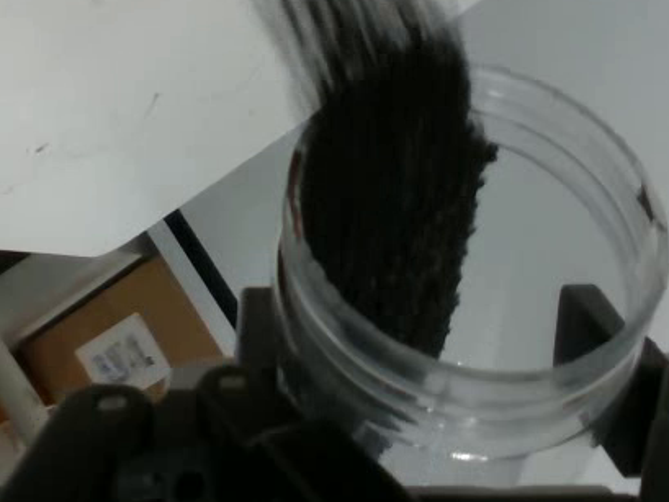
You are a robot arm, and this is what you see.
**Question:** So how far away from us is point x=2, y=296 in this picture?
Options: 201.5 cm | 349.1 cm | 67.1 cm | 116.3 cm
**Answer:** 116.3 cm

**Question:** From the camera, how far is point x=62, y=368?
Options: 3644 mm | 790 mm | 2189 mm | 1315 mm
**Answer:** 1315 mm

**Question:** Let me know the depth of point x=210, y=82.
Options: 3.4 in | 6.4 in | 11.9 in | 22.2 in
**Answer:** 22.2 in

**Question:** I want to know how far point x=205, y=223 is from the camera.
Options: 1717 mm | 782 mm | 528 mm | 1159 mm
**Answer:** 1159 mm

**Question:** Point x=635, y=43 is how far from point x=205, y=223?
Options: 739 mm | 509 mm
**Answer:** 509 mm

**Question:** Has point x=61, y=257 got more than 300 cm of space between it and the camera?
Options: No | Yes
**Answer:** No

